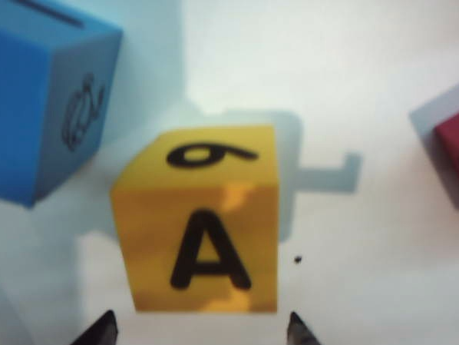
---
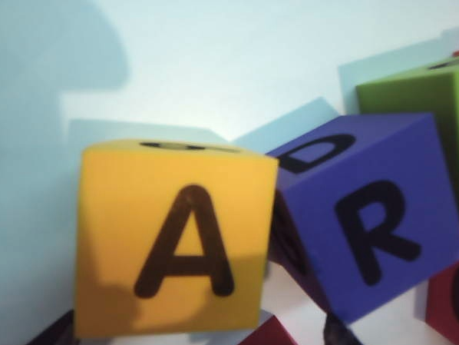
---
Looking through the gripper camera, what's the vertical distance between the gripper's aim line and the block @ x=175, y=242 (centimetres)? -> 2.2 up
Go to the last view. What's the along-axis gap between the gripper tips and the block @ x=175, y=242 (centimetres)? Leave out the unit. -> 0.8
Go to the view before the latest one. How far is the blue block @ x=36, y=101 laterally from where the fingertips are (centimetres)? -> 4.1 left
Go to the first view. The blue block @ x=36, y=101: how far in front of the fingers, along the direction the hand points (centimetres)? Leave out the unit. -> 2.3
